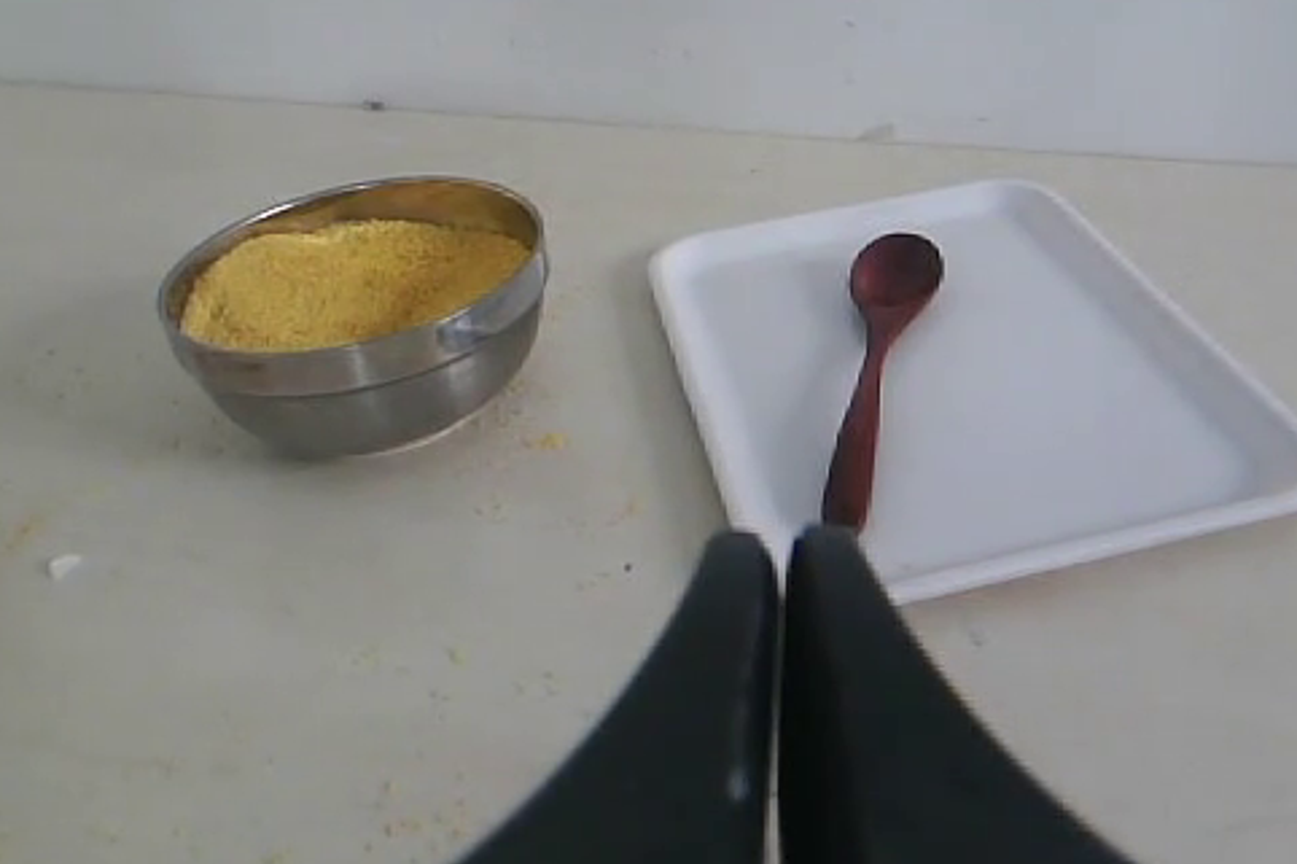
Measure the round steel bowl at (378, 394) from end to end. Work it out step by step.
True span ≈ 12.7 cm
Endpoints: (183, 364), (548, 272)
Span in the image = √((548 - 183)² + (364 - 272)²) = 376 px
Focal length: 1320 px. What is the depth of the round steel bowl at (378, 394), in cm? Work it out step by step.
Distance = focal length · true span / span in the image = 1320 · 12.7 / 376 = 44.6 cm
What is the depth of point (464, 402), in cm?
48.4
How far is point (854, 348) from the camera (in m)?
0.537
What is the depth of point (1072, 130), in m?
0.681
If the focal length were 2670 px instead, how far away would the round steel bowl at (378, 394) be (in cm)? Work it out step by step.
Distance = focal length · true span / span in the image = 2670 · 12.7 / 376 = 90.2 cm
